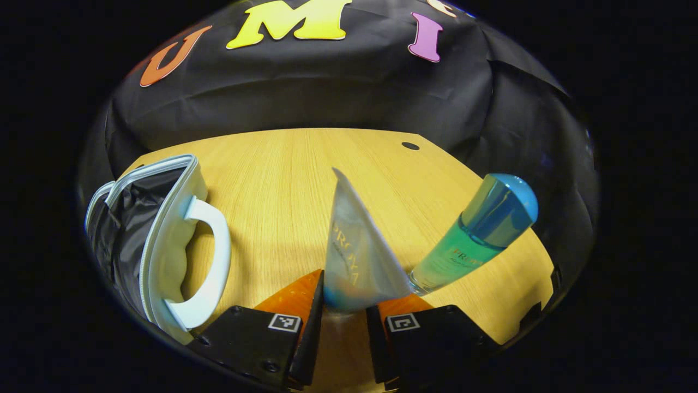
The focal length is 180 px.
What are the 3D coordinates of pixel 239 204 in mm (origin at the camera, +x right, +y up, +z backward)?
(-146, -9, -198)

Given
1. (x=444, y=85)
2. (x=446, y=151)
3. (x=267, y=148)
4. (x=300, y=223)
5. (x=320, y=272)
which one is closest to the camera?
(x=320, y=272)

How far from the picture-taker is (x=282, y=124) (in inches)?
16.92

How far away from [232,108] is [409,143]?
51.6 cm

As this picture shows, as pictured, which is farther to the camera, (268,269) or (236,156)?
(236,156)

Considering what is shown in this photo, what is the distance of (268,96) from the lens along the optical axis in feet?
1.144

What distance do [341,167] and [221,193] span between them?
0.204 meters

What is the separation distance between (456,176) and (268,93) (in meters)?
0.528

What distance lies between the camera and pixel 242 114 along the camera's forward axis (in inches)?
14.13

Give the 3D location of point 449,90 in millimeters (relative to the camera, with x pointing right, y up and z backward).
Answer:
(355, 431, -413)

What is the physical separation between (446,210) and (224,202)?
0.328m

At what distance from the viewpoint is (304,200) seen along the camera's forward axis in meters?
0.220

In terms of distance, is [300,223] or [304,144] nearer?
[300,223]

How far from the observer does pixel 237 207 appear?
19.3 centimetres

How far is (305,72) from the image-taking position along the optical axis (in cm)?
32.6

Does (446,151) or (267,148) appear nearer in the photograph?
(267,148)

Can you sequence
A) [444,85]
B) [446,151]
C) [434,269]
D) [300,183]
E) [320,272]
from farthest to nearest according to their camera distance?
1. [446,151]
2. [444,85]
3. [300,183]
4. [320,272]
5. [434,269]

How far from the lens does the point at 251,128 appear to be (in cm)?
40.3

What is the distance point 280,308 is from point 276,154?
31.0cm

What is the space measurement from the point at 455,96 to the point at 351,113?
1.307 feet

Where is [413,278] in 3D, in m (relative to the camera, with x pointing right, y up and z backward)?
(0.056, -0.079, -0.129)

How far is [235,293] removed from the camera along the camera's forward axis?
11.1 cm

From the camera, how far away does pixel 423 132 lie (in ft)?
1.740
